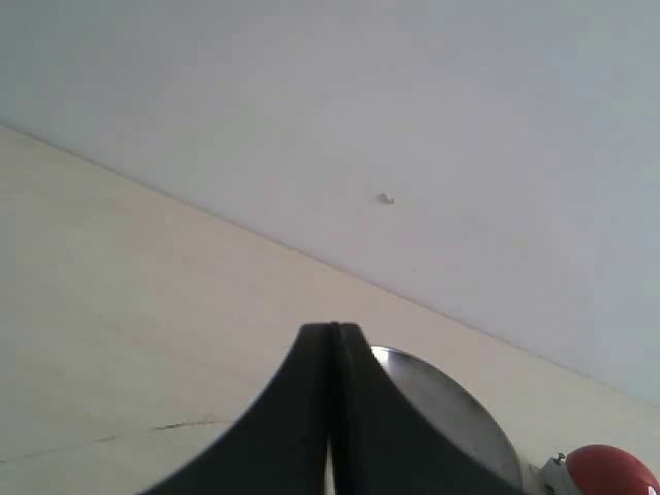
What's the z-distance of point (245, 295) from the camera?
21.8 inches

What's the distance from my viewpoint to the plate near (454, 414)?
21.1 inches

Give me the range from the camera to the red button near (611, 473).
18.2 inches

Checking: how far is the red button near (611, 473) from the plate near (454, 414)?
5.7 inches

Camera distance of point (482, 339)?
29.1 inches

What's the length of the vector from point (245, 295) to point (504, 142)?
14.5 inches

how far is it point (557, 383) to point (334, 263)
14.2 inches

